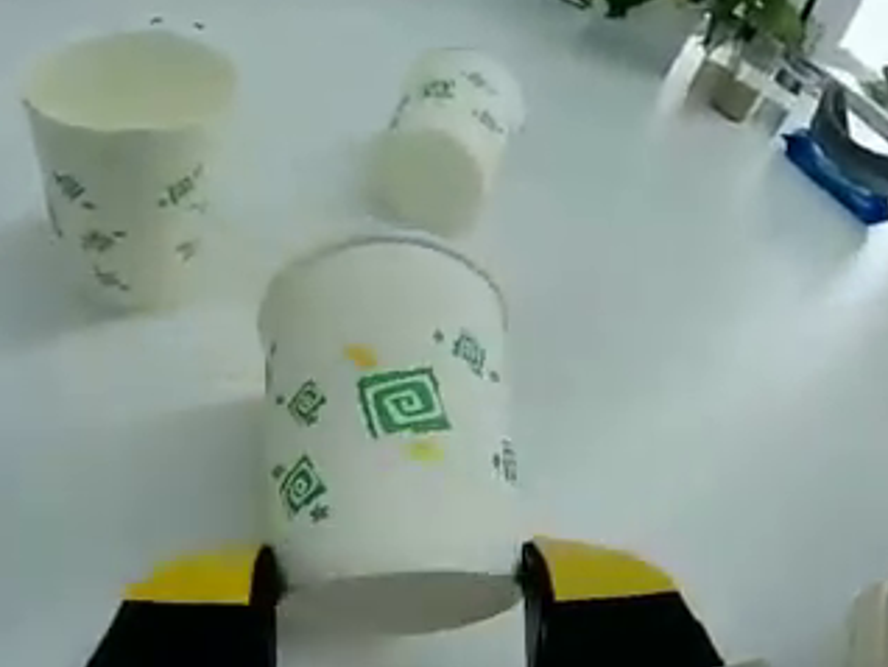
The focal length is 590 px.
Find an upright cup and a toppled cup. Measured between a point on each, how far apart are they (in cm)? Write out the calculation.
Upright cup: pixel (129, 160), depth ≈ 15.2 cm
Toppled cup: pixel (448, 138), depth ≈ 25.6 cm
Difference in the image plane ≈ 10.2 cm
Depth difference = 25.6 - 15.2 = 10.4 cm
Distance = √(difference in the image plane² + depth difference²) = √(10.2² + 10.4²) = 14.6 cm
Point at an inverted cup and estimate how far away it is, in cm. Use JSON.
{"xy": [386, 433], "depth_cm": 11.0}
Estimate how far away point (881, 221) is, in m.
0.548
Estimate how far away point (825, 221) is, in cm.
49.6
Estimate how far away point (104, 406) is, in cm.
17.1
